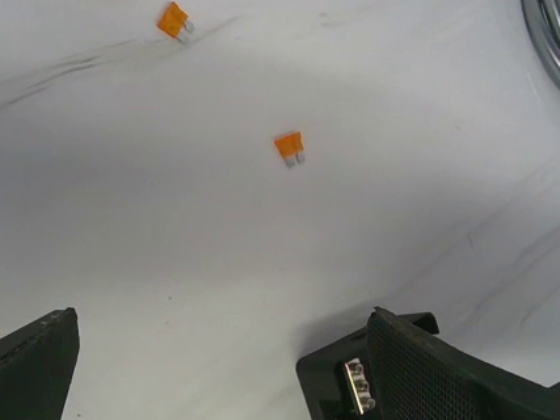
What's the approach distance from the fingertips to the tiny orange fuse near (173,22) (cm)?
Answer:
20.5 centimeters
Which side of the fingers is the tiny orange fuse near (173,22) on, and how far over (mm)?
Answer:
Left 21 millimeters
